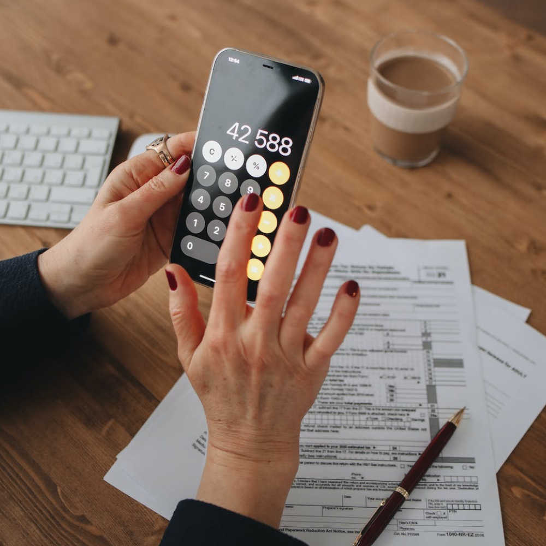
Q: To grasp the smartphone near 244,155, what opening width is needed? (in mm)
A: About 67 mm
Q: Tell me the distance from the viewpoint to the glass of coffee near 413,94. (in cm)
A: About 54.9 cm
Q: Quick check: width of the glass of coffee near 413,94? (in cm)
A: About 6.3 cm
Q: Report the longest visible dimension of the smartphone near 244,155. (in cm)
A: About 14.5 cm
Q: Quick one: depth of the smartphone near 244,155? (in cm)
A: About 50.2 cm
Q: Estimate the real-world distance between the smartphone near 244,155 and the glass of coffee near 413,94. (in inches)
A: About 5.1 in
